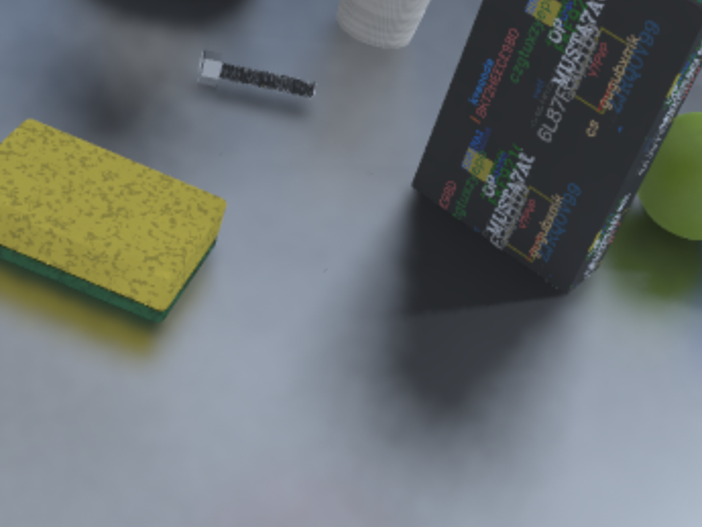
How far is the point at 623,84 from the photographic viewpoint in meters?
0.565

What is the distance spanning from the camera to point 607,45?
0.563 m

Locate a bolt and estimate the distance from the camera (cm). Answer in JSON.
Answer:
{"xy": [251, 76], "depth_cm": 68.2}

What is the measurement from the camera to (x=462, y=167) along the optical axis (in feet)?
2.094

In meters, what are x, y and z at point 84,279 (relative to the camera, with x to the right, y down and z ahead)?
(-0.109, 0.006, 0.537)

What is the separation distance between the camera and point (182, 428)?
0.499 metres

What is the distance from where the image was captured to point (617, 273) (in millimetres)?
657

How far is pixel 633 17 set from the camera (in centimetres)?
55.0

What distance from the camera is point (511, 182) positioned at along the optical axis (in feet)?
2.045

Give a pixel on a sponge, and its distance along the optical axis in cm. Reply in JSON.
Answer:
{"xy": [88, 218], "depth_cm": 53.4}

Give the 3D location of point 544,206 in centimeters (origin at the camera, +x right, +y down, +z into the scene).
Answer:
(9.4, -2.8, 61.7)

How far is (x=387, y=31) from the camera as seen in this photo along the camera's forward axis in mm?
758
